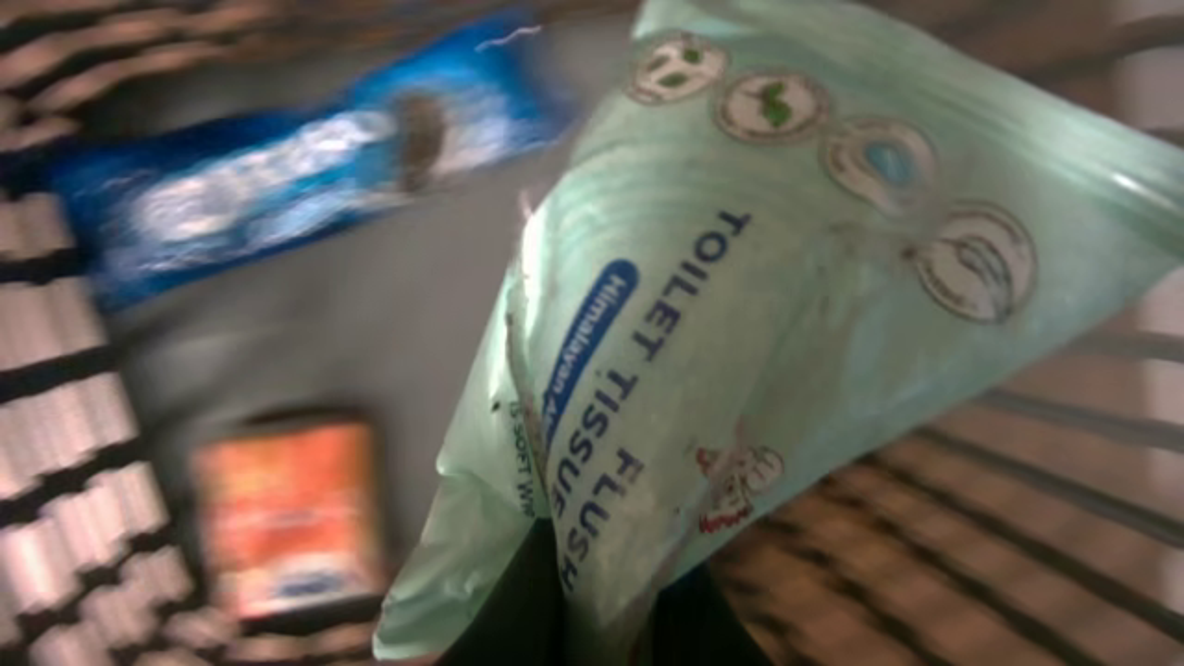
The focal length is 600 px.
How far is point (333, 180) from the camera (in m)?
0.235
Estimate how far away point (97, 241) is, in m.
0.221
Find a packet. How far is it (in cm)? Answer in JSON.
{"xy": [195, 200], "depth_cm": 22.6}
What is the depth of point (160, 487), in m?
0.246
